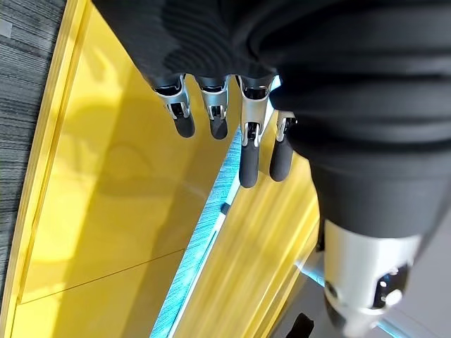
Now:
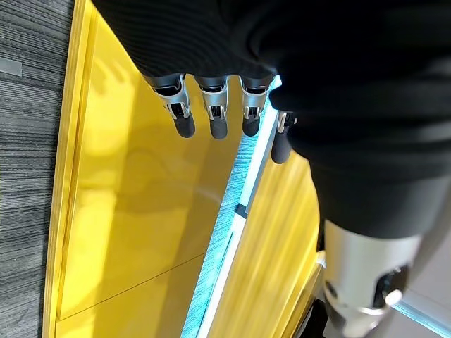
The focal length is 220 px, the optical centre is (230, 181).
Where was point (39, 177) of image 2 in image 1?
[15, 149]
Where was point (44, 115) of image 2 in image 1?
[30, 83]
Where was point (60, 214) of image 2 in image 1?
[33, 188]
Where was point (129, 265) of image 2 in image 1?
[103, 253]
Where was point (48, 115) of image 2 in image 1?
[34, 83]
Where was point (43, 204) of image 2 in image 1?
[17, 178]
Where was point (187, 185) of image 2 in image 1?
[174, 176]
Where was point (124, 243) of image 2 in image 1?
[100, 229]
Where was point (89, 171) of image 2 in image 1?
[70, 145]
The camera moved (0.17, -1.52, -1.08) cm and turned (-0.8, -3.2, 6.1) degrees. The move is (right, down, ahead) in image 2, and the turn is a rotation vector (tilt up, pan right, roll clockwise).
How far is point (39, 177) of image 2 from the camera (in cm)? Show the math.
In image 1: (15, 149)
Lens distortion: small
With the camera's turn undone = (15, 149) rotated by (0.8, 3.2, -6.1) degrees = (35, 169)
Shift in y = 169 - 177 = -8 px, too small to triangulate
Depth by eye ≈ 40.7 cm
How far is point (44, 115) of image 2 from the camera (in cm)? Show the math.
In image 1: (30, 83)
Lens distortion: small
With the camera's turn undone = (30, 83) rotated by (0.8, 3.2, -6.1) degrees = (42, 104)
Shift in y = 104 - 115 = -11 px
Pixels from centre = 104 - 181 = -77 px
Depth = (focal length × move down - pixels from centre × move ahead) / shift = (220 × (-1.52) - (-77) × (-1.08)) / (-11) = (-334.4 - 83.16) / (-11) = -417.56 / (-11) = 38.0 cm
